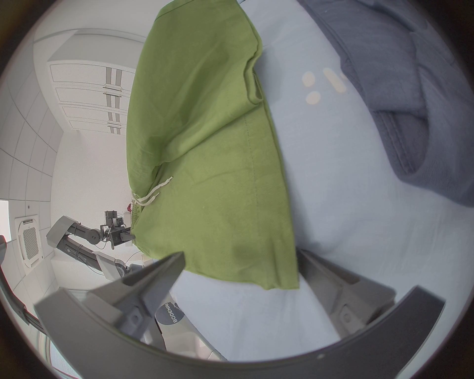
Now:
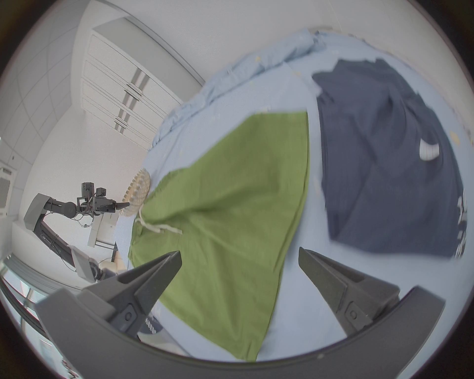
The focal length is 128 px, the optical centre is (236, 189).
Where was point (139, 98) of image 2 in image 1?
[120, 93]
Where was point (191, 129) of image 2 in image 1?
hidden
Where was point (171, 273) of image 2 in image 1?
on the gripper
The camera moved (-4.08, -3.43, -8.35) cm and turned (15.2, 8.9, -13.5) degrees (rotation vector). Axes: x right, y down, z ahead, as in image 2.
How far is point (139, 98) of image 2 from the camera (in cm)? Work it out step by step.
In image 1: (120, 93)
Lens distortion: too large to triangulate
Depth by eye: about 108.3 cm
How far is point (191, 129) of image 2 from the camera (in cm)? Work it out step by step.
In image 1: hidden, so can't triangulate
Depth by eye: about 57.3 cm
